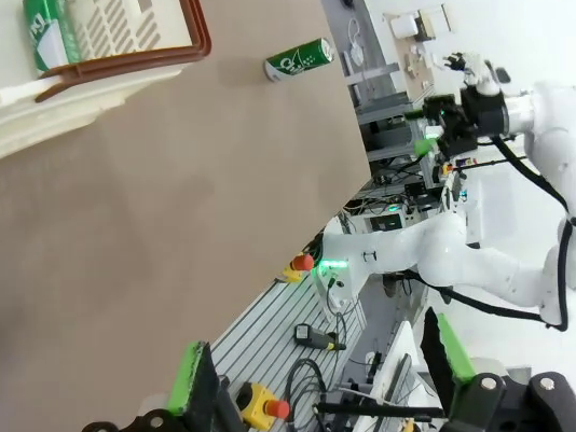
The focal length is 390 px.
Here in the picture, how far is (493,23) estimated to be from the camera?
132.35 inches

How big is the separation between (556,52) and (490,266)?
12.217 feet

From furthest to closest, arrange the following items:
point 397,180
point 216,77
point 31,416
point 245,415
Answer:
1. point 397,180
2. point 245,415
3. point 216,77
4. point 31,416

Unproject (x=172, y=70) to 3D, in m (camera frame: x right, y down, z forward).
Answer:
(-0.100, -0.125, 0.311)

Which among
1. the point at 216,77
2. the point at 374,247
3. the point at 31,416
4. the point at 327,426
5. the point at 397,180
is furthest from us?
the point at 397,180

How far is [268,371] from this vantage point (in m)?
0.857

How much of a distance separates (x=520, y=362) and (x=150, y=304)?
354.0 centimetres

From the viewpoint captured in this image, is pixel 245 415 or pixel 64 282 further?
pixel 245 415

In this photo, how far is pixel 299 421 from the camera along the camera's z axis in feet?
2.992

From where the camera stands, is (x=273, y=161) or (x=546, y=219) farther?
(x=546, y=219)

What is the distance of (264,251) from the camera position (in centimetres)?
67.8

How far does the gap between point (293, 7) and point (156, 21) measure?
66.5cm

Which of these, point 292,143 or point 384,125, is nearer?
point 292,143

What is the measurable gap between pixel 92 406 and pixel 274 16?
2.629ft

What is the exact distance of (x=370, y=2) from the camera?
3984 millimetres

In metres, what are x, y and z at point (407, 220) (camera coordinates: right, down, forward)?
(0.924, 0.030, 2.950)

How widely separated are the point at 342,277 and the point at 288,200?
39.1cm

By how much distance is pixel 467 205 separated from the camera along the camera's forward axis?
9.191 ft

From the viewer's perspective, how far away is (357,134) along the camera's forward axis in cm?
109.1

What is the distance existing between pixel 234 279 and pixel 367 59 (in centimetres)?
376.2

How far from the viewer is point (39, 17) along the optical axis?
1.043 feet

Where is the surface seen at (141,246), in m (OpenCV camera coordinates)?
(-0.184, 0.037, 0.469)

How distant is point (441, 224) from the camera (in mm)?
918
